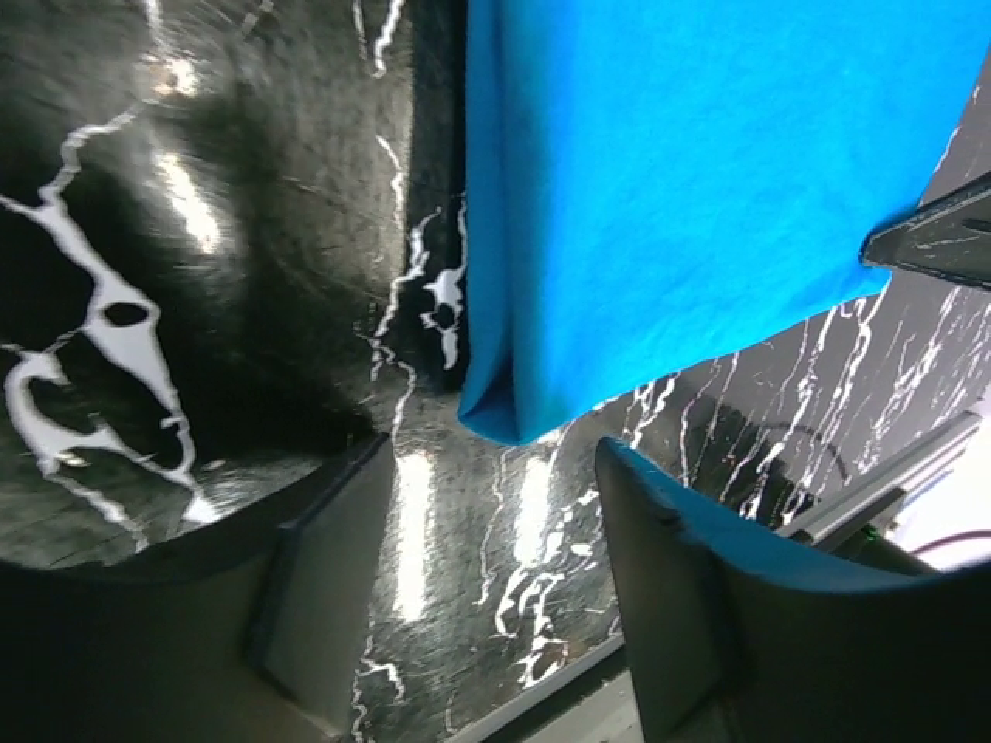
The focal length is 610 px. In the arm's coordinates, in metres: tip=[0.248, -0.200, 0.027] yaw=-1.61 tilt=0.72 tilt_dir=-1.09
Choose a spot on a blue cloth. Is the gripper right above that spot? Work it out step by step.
Blue cloth: at (686, 163)
Going straight down, the gripper lands at: (469, 438)
Offset right in the image ≈ 0.067 m
Offset up in the image ≈ 0.062 m
Image right, in the arm's axes = (cos(yaw), sin(yaw)) = (cos(-1.61), sin(-1.61)) = (-0.039, -0.999)
Image up, in the arm's axes = (-sin(yaw), cos(yaw)) = (0.999, -0.039)
Move = offset right × image right + offset up × image up = 0.067 × (-0.039, -0.999) + 0.062 × (0.999, -0.039) = (0.059, -0.069) m
Goal = tip + move = (0.248, -0.200) + (0.059, -0.069) = (0.307, -0.269) m
Distance to move = √(0.059² + (-0.069)²) = 0.091 m
Lined up (within 0.02 m)? 0.091 ≥ 0.02, so no
